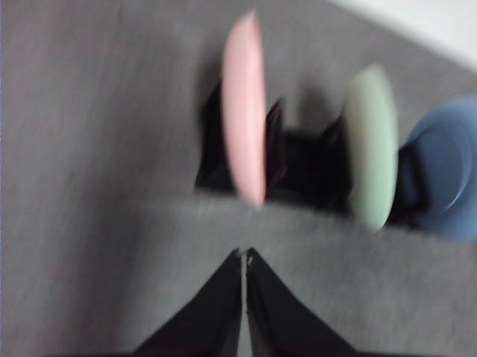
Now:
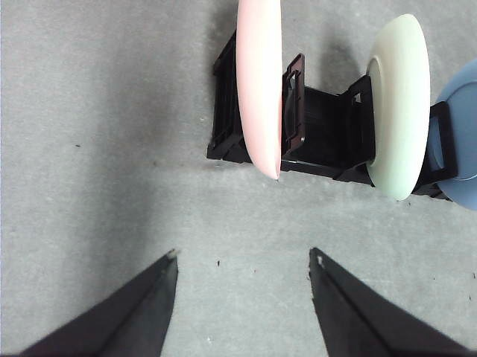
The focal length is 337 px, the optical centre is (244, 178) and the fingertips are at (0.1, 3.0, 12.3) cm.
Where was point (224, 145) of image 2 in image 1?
[212, 176]
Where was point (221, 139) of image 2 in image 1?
[209, 170]
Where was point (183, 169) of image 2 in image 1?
[173, 197]
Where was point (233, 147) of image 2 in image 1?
[220, 178]
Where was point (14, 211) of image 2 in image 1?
[7, 234]
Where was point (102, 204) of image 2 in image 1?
[93, 228]
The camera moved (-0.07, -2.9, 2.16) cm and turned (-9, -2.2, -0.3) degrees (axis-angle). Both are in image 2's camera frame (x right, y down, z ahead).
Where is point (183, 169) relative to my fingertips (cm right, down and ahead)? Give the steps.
In image 1: (173, 197)
Lens distortion: small
Corrected for the turn = (173, 197) rotated by (9, 2.2, 0.3) degrees = (186, 144)
Disparity in y = 144 - 169 = -25 px
Pixels from centre = 144 - 178 = -34 px
Depth = (focal length * move down - pixels from centre * move ahead) / disparity = (337 * (-2.9) - (-34) * 2.16) / (-25) = (-977.3 - (-73.44)) / (-25) = -903.86 / (-25) = 36.2 cm
Right of the camera = (x - centre x) * depth / focal length = (183 - 244) * 36.2 / 337 = -6.6 cm
Down from the camera = (y - centre y) * depth / focal length = (169 - 178) * 36.2 / 337 = -1.0 cm
From the fingertips = (right, down, depth) - fingertips = (-6.6, -1.0, 36.2) - (0.1, 3.0, 12.3) = (-6.7, -4.0, 23.9) cm
Is that point where the fingertips would close? no
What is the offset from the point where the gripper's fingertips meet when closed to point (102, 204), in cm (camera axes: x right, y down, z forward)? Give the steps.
In image 1: (93, 228)
Lens distortion: small
Corrected for the turn = (93, 228) rotated by (9, 2.2, 0.3) degrees = (110, 174)
Disparity in y = 174 - 204 = -30 px
Pixels from centre = 174 - 178 = -4 px
Depth = (focal length * move down - pixels from centre * move ahead) / disparity = (337 * (-2.9) - (-4) * 2.16) / (-30) = (-977.3 - (-8.64)) / (-30) = -968.66 / (-30) = 32.3 cm
Right of the camera = (x - centre x) * depth / focal length = (102 - 244) * 32.3 / 337 = -13.6 cm
Down from the camera = (y - centre y) * depth / focal length = (204 - 178) * 32.3 / 337 = 2.5 cm
From the fingertips = (right, down, depth) - fingertips = (-13.6, 2.5, 32.3) - (0.1, 3.0, 12.3) = (-13.7, -0.5, 20.0) cm
Is that point where the fingertips would close? no
